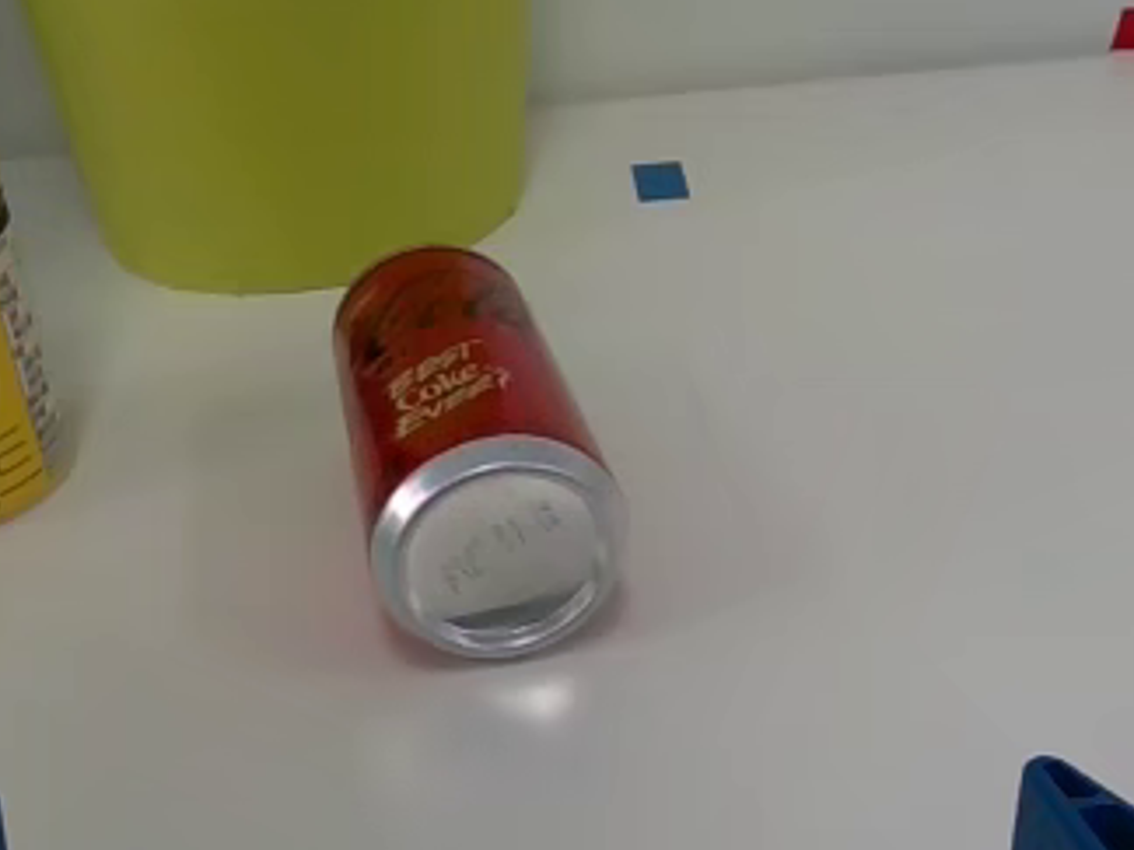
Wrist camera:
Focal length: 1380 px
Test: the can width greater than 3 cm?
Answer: Yes.
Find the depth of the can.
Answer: The depth is 26.5 cm.
